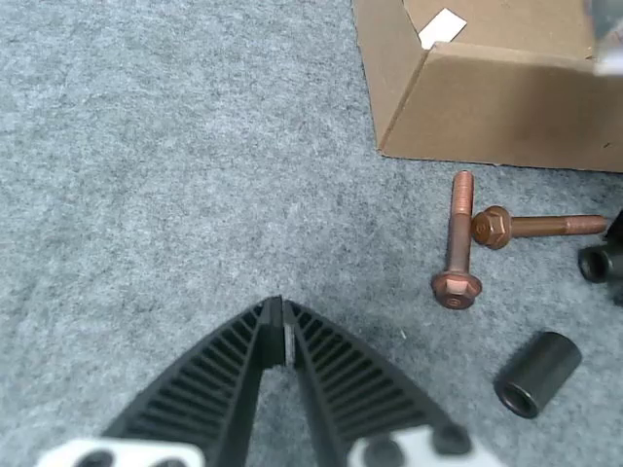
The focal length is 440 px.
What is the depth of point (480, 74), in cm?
18.4
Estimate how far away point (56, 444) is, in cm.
14.8
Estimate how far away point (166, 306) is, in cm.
17.5
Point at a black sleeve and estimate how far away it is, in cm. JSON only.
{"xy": [537, 374], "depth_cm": 17.3}
